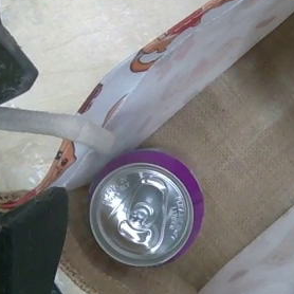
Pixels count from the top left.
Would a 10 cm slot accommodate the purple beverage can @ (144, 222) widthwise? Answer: yes
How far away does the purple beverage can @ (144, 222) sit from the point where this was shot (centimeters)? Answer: 21.2 cm
